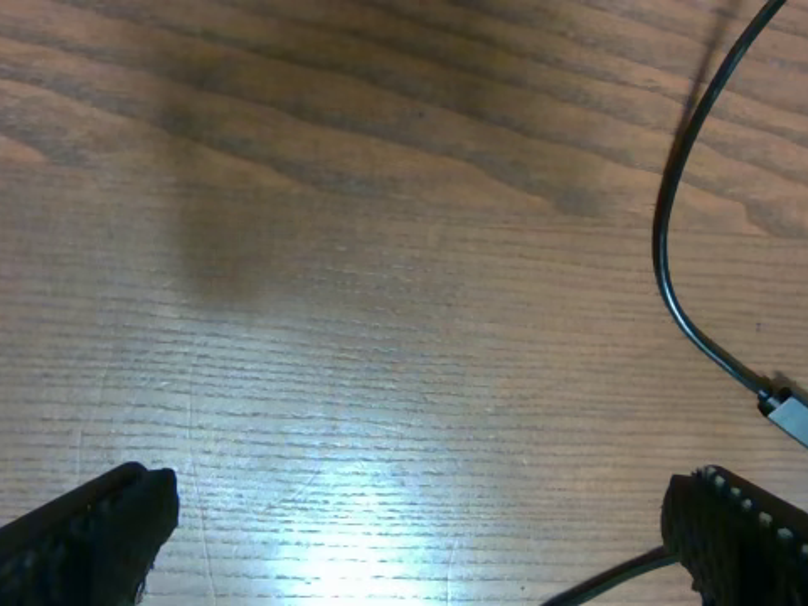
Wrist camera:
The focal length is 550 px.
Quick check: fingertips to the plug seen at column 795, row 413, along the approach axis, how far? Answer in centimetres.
10.4 centimetres
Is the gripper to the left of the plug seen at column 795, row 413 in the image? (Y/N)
Y
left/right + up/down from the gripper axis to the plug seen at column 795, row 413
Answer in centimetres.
14.8 centimetres to the right, 6.1 centimetres down
